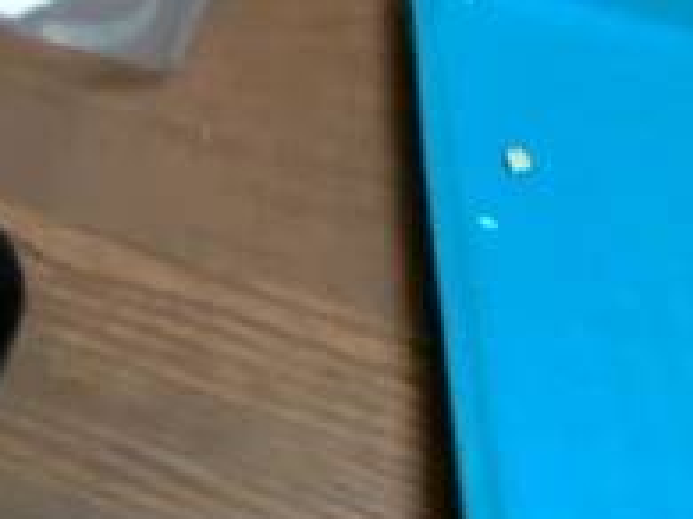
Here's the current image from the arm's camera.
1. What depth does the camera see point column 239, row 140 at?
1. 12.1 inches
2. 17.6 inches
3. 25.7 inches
1
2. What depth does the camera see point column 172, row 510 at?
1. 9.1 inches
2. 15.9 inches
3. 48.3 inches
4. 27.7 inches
1
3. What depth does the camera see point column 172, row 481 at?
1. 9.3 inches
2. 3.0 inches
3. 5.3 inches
1
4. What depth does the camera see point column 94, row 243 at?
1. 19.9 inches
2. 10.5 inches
2
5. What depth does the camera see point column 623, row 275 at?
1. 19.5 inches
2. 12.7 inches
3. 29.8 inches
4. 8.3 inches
2
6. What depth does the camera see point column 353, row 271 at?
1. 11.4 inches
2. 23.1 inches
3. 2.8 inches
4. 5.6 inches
1
